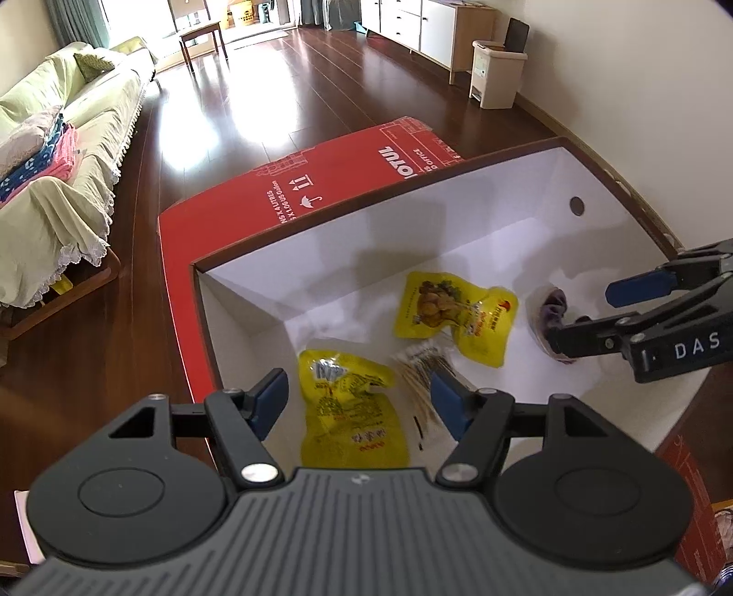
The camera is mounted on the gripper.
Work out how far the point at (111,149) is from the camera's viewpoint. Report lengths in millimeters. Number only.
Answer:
1235
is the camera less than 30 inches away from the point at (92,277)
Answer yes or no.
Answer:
No
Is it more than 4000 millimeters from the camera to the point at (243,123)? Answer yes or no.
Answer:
No
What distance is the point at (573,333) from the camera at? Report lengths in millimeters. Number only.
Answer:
160
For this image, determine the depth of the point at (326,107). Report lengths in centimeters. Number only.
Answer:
177.3
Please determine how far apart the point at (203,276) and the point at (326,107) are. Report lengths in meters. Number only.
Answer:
1.887
